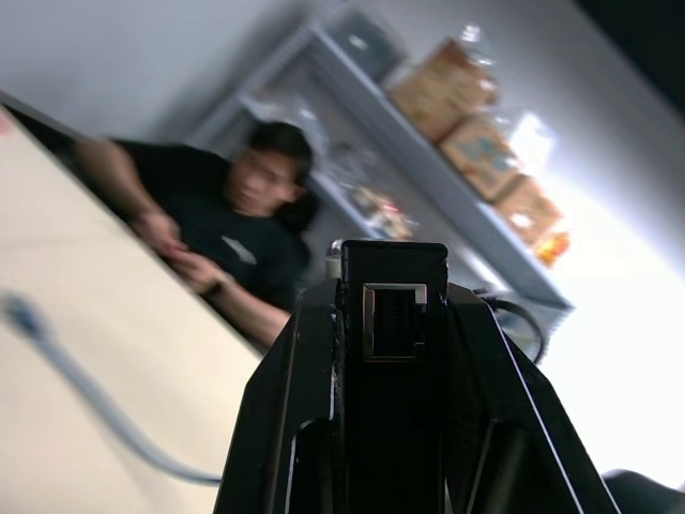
- How much deeper does pixel <94, 200> sit in the image than pixel <137, 439>?
Options: 18.0 centimetres | 26.6 centimetres | 39.2 centimetres
- 39.2 centimetres
- How far do you reckon pixel <137, 439> is from pixel <545, 418>?
Options: 65.3 centimetres | 34.0 centimetres | 17.7 centimetres
- 34.0 centimetres
- Let me check the distance from pixel <428, 288> to pixel <176, 225>.
Options: 373.7 centimetres | 97.1 centimetres | 190.5 centimetres
- 97.1 centimetres
